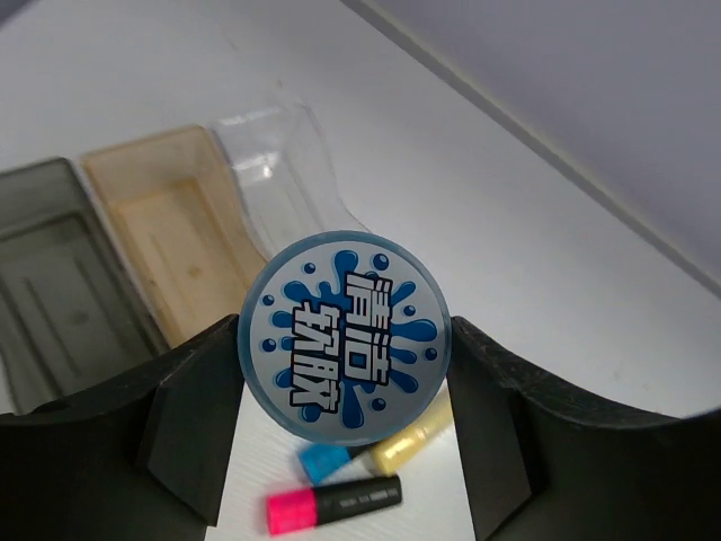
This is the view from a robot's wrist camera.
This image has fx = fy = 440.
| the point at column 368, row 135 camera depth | 437 mm |
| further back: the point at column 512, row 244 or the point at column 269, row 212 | the point at column 512, row 244 |
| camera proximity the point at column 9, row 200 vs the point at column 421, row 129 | the point at column 9, row 200 |
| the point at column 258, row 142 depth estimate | 363 mm |
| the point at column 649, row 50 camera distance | 428 mm |
